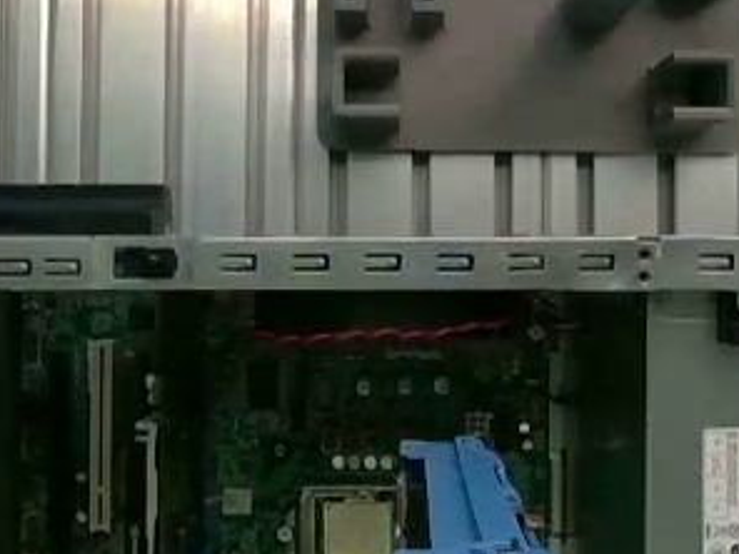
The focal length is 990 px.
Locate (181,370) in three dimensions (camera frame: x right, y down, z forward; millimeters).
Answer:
(-79, 40, 424)

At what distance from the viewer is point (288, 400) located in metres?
0.459

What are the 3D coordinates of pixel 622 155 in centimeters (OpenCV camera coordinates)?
(12.2, -5.8, 47.3)

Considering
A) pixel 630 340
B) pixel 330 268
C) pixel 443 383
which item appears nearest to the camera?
pixel 330 268

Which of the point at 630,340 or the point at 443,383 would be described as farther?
the point at 443,383

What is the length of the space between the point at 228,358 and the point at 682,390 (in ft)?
0.720

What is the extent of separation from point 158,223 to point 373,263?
78 mm

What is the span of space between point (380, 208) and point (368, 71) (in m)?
0.066

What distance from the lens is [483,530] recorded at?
178 mm

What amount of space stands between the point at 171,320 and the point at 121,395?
4.8 cm

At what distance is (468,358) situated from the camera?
1.500 feet

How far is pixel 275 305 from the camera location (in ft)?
1.035

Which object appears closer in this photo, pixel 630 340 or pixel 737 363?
pixel 737 363

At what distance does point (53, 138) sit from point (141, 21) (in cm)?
6.9

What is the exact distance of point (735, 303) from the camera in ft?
1.008

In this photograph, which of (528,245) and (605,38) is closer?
(528,245)

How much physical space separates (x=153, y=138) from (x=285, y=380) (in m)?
0.131

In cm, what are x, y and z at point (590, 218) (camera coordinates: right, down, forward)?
(10.7, -2.8, 47.6)

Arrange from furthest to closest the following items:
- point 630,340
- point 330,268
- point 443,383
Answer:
point 443,383, point 630,340, point 330,268

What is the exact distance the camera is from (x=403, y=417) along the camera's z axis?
1.499 feet

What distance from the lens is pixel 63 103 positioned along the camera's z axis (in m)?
0.474

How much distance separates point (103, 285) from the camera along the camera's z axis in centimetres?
30.3

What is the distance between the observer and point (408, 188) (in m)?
0.471
